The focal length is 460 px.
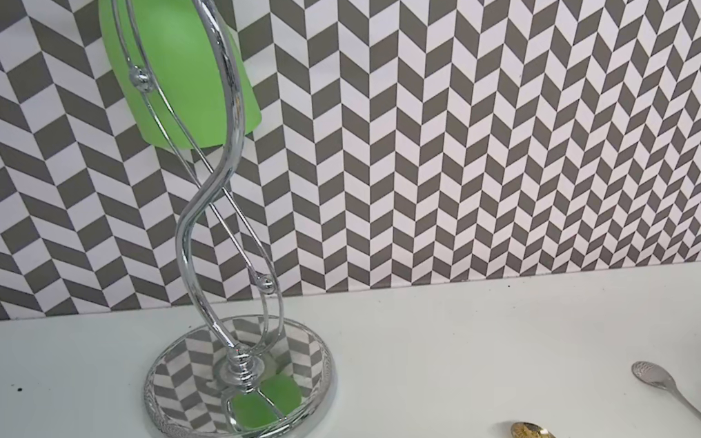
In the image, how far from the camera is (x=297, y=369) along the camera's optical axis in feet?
1.457

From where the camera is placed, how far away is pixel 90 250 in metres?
0.510

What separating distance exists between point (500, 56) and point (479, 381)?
0.988 ft

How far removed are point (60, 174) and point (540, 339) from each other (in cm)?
46.1

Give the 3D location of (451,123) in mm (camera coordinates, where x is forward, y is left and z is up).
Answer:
(489, -105, 90)

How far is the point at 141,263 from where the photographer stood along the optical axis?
0.521 meters

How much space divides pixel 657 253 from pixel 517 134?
1.070ft

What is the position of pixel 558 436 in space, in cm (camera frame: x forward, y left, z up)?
(38.1, -19.0, -19.0)

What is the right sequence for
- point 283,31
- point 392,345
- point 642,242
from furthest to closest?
point 642,242 → point 392,345 → point 283,31

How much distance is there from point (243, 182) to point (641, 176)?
471 millimetres

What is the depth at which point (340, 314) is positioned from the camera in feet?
1.755

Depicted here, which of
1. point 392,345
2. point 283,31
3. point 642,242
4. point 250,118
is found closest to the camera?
point 250,118

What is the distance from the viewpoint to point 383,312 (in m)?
0.536

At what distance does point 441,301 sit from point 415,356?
0.318 ft

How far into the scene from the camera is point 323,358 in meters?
0.457

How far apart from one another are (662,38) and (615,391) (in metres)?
0.360

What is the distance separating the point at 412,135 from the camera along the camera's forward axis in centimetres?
49.0

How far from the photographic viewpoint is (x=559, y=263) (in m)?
0.601

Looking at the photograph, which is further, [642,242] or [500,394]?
[642,242]

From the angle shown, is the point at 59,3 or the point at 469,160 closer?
the point at 59,3

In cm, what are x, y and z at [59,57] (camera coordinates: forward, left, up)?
(43.9, 19.4, 9.8)

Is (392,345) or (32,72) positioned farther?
(392,345)

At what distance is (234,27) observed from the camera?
1.421 feet
